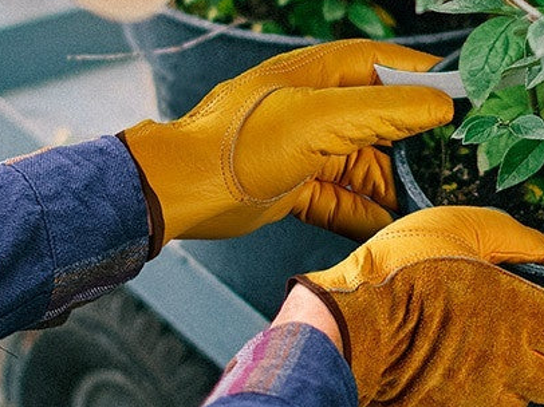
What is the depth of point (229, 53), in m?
1.413
